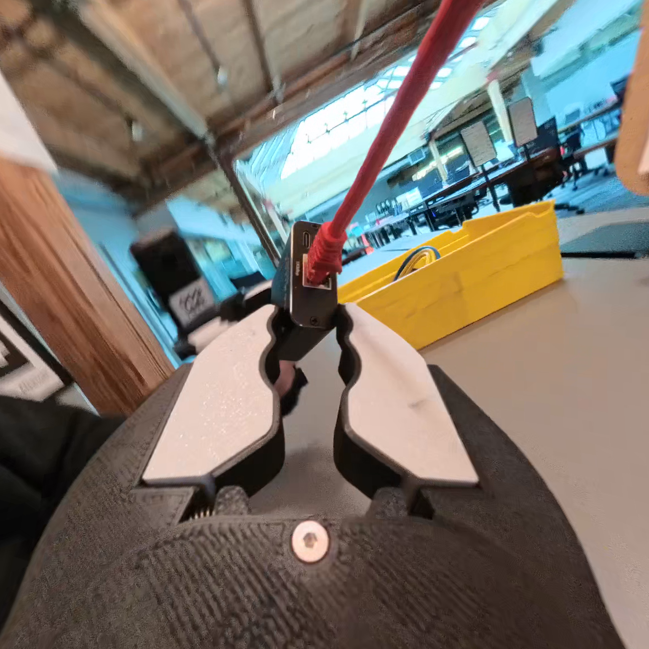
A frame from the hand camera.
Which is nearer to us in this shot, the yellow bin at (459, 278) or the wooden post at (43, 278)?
yellow bin
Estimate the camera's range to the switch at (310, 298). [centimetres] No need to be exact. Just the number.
13
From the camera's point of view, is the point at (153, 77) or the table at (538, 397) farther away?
point at (153, 77)
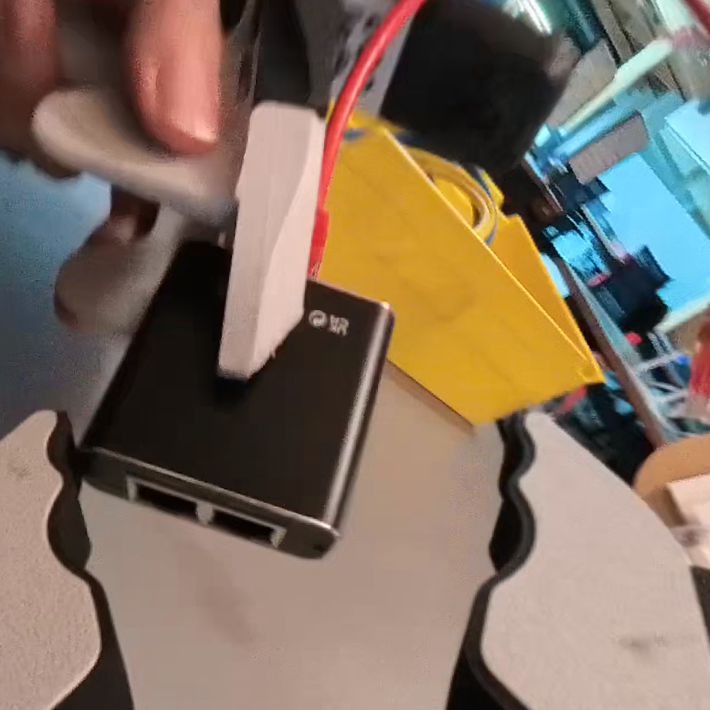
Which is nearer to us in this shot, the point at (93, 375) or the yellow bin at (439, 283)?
point at (93, 375)
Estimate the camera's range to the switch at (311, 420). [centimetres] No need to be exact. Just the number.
12
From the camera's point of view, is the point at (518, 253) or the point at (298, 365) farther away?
point at (518, 253)
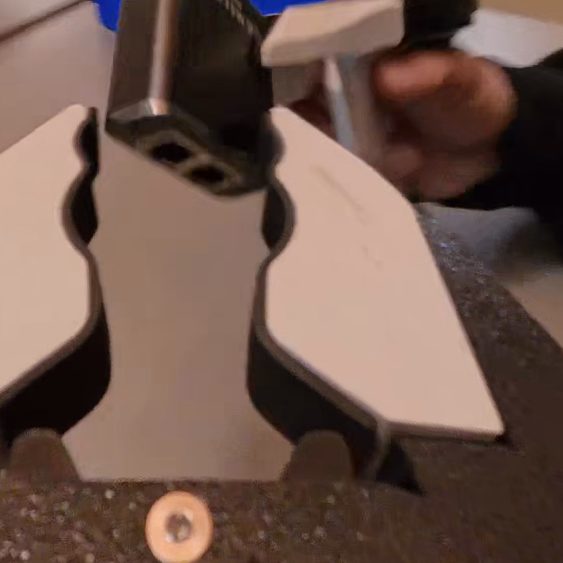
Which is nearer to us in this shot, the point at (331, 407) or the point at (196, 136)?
point at (331, 407)
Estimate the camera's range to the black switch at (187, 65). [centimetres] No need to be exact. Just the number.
12
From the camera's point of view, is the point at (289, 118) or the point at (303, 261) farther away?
point at (289, 118)
